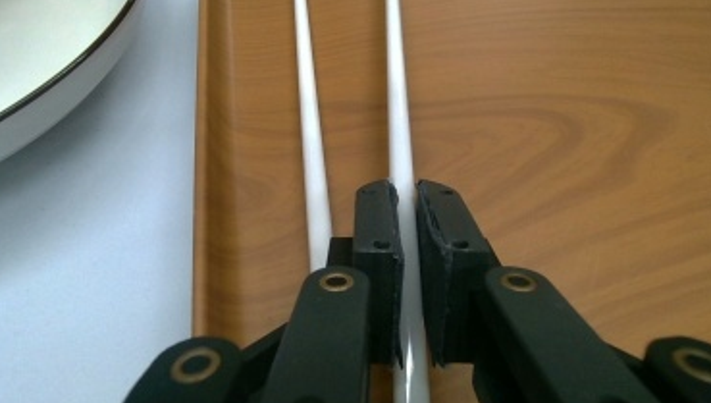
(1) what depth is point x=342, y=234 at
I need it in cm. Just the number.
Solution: 11.3
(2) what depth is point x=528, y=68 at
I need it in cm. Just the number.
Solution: 15.3
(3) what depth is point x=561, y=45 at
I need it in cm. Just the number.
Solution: 16.1
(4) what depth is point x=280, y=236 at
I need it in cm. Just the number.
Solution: 11.5
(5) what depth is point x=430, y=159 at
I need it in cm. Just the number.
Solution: 12.9
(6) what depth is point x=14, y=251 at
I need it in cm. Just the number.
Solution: 11.1
